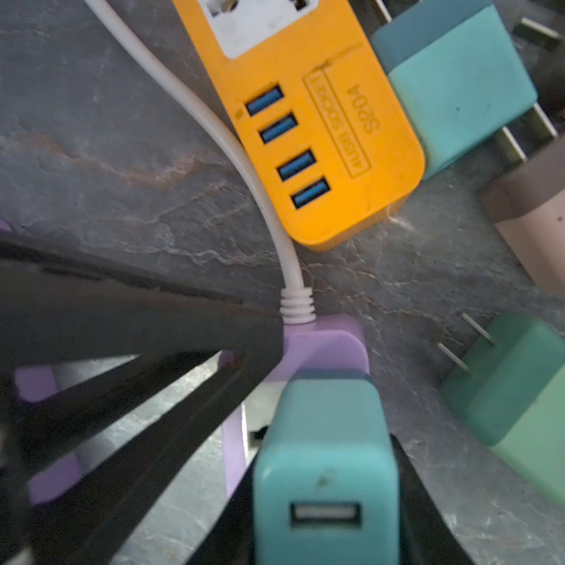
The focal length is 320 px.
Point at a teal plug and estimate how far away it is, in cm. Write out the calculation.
Position in the image: (444, 50)
Opposite edges: (395, 91), (512, 44)
Span in the image = √((512 - 395)² + (91 - 44)²) = 126 px
Actual span ≈ 3.9 cm
Depth = focal length × actual span / span in the image = 320 × 3.9 / 126 = 9.9 cm
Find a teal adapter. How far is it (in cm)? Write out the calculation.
Position in the image: (338, 465)
Opposite edges: (254, 467), (397, 467)
Span in the image = 397 - 254 = 143 px
Actual span ≈ 2.7 cm
Depth = focal length × actual span / span in the image = 320 × 2.7 / 143 = 6.0 cm
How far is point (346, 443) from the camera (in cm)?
6.2
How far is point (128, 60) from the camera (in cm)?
13.5
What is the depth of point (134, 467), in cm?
6.9
